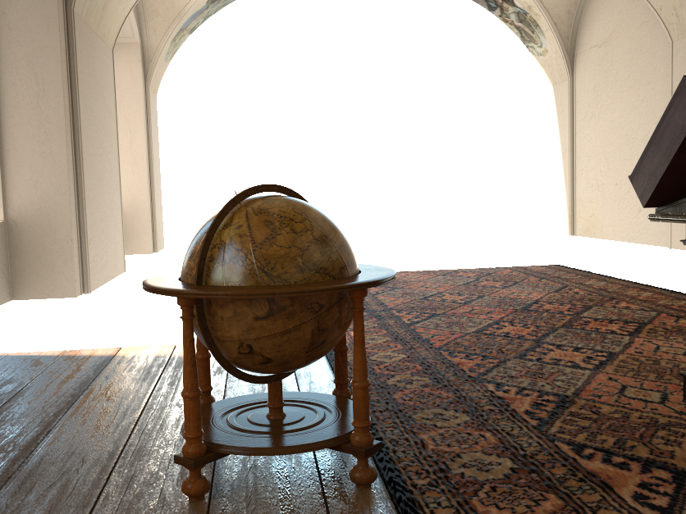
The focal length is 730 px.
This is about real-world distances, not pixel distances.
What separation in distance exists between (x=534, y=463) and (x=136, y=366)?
3.57m

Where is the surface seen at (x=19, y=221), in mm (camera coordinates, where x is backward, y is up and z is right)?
(-10209, 501, -4606)

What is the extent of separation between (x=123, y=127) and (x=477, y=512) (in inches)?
649

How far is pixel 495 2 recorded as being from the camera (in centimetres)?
2002

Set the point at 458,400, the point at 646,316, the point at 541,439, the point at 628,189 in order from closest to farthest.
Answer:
the point at 541,439 → the point at 458,400 → the point at 646,316 → the point at 628,189

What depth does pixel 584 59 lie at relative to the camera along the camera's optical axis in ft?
62.0

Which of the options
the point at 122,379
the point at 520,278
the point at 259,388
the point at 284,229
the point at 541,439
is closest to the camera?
the point at 284,229

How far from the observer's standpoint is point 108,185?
1264cm

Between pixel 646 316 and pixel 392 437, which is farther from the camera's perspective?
pixel 646 316

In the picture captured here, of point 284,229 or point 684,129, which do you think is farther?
point 684,129

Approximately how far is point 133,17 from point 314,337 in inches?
616

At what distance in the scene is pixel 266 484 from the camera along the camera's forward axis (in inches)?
137

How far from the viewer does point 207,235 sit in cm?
335

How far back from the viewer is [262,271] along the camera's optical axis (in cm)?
326

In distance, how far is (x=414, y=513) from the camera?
10.1 ft

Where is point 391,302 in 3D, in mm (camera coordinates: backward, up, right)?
(-8933, -553, 585)

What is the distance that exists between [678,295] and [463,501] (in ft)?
21.8

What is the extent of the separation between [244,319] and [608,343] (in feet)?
13.3

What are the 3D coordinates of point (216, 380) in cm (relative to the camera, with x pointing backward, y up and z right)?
(-548, -94, -96)

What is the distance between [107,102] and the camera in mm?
12870

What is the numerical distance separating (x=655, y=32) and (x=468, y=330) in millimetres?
11537

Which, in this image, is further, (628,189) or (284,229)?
(628,189)

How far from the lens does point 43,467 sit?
377cm
